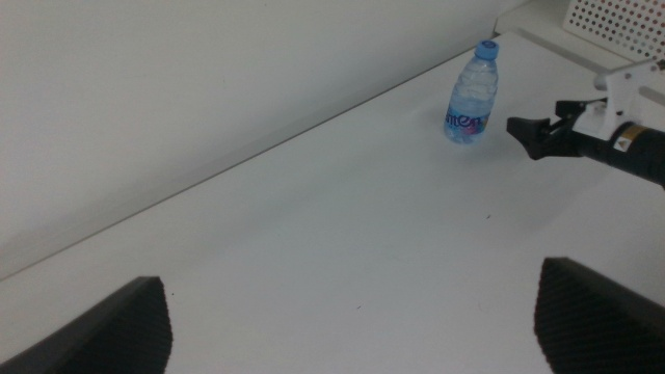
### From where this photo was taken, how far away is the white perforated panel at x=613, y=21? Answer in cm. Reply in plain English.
Seen from the camera, the white perforated panel at x=613, y=21 lies at a depth of 86 cm.

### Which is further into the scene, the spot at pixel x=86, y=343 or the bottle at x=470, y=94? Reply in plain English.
When the spot at pixel x=86, y=343 and the bottle at x=470, y=94 are compared by camera distance, the farther is the bottle at x=470, y=94.

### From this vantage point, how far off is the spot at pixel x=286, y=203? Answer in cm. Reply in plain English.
The depth of the spot at pixel x=286, y=203 is 65 cm.

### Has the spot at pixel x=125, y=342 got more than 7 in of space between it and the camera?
No.

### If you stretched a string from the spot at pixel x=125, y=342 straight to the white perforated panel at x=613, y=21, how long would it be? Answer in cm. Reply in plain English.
As the crow flies, the spot at pixel x=125, y=342 to the white perforated panel at x=613, y=21 is 100 cm.

